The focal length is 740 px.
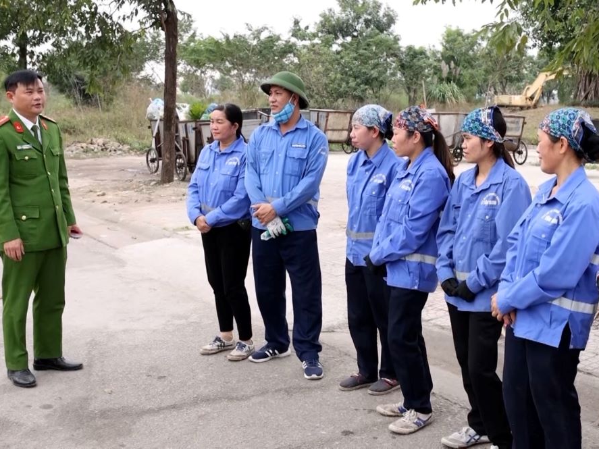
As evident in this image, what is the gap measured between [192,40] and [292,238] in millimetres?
35853

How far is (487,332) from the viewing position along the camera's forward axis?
3.49m

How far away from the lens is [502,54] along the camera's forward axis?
484 centimetres

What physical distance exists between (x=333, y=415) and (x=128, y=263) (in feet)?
16.0

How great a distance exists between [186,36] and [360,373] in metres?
40.1

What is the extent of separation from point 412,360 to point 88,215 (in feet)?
32.2

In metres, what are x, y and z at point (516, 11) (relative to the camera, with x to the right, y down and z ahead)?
(1.40, -1.38, 4.81)

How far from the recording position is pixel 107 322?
20.5 feet

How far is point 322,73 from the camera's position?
34823 mm

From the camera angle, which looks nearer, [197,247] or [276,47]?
[197,247]

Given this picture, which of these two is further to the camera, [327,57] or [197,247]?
[327,57]

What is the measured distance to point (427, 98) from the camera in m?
40.0

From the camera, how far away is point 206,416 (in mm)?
4324

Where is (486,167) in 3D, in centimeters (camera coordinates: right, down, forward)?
(91, -28, 362)

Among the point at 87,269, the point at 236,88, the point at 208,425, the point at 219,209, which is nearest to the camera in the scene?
the point at 208,425

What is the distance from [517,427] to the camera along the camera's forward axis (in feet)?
10.6

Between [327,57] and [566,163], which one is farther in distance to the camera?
[327,57]

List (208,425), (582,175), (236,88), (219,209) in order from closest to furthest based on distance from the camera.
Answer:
(582,175) < (208,425) < (219,209) < (236,88)

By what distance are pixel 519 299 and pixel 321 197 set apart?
10.9 metres

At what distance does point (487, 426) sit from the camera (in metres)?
3.64

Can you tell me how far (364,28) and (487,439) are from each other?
37.6 m

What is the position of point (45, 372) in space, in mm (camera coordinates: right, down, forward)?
(-1741, 1014, 5071)

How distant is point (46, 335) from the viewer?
5052 millimetres
